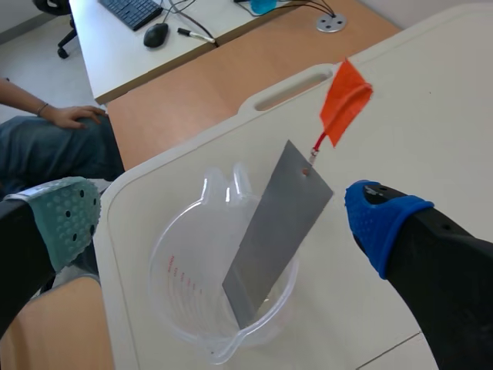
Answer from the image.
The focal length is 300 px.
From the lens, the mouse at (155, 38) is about 81.4 cm away.
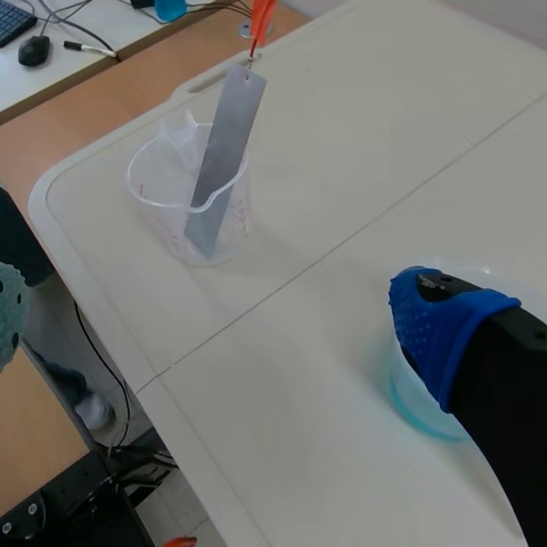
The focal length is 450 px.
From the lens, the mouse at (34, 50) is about 92.0 cm away.
